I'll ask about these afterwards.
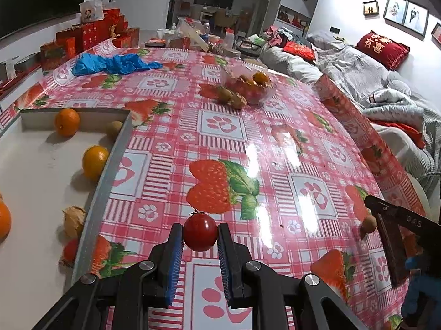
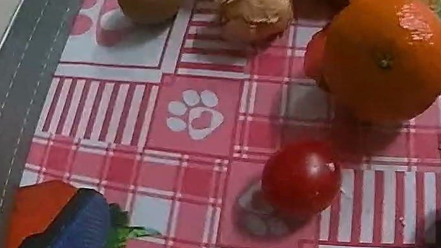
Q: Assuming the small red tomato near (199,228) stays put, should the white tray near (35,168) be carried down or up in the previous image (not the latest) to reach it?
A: Down
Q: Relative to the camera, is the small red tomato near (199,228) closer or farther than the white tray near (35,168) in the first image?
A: Closer
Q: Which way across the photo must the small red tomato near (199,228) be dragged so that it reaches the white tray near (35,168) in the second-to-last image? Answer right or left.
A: Left
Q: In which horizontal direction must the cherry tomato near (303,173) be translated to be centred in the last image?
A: Left
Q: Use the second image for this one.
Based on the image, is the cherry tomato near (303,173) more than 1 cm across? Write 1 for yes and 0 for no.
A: 1
